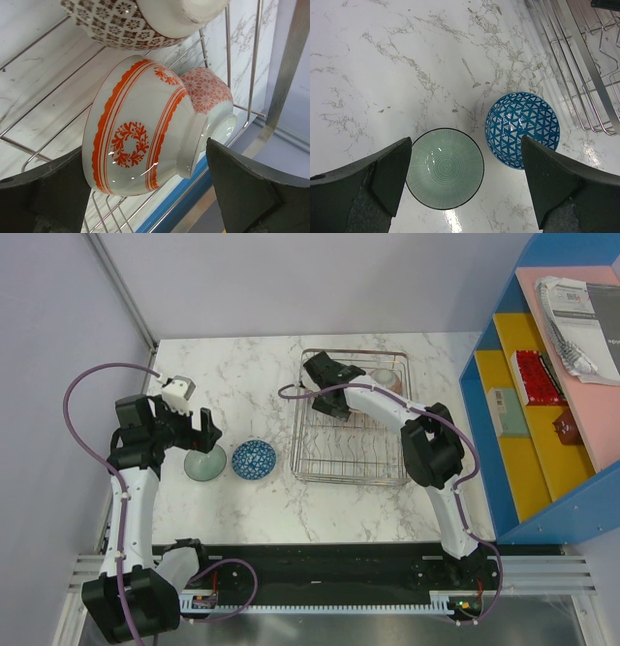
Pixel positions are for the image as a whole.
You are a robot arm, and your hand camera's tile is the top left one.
Please find the distance between the brown-patterned bowl seen at (145, 19) and the gripper's fingertips.
8.8 cm.
Give me the range from the camera to the orange-banded bowl seen at (140, 140).
10.2 cm.
lateral delta fingertips to the orange-banded bowl seen at (140, 140)
0.5 cm to the left.
